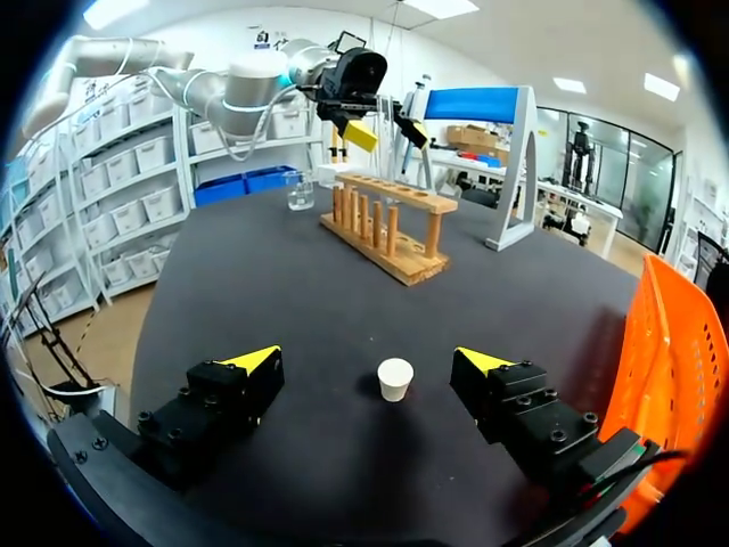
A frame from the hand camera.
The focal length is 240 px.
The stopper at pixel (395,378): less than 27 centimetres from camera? yes
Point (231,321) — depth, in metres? 0.202 metres
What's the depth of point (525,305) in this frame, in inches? 8.5 inches
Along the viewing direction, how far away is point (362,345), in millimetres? 184 millimetres
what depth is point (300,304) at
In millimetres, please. 229 millimetres
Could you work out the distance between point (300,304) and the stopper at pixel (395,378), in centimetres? 13.4 centimetres
